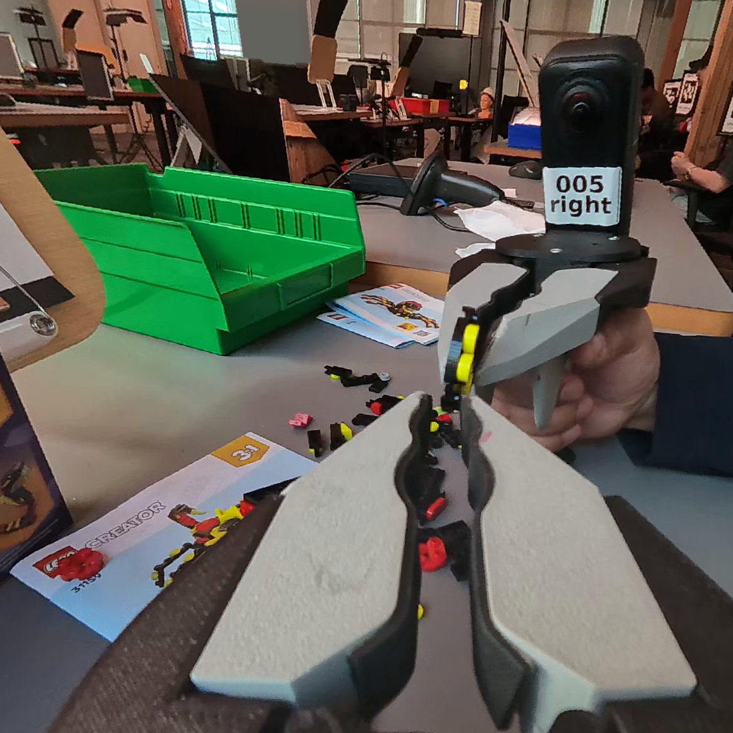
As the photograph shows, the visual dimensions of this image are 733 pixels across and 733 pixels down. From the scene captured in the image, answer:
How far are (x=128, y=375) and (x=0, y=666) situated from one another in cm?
24.3

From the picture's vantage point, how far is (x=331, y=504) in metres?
0.092

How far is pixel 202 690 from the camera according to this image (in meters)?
0.062

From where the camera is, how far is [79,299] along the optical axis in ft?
1.151

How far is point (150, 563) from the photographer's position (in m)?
0.234

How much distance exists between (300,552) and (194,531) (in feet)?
0.631

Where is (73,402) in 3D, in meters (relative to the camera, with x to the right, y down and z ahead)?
(-0.191, 0.028, 0.375)

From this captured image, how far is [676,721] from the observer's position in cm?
4.9

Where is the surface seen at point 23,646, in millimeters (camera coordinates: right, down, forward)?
(-128, 107, 202)

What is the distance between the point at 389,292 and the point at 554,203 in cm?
30.5

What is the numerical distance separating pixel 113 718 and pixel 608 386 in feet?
0.877

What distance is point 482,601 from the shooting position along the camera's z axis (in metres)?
0.069

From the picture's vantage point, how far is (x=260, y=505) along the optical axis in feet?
0.308

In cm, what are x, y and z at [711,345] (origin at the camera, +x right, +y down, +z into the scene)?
(21.2, -1.3, 28.9)

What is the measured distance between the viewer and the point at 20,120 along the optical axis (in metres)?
1.801

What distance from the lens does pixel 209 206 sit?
647 mm
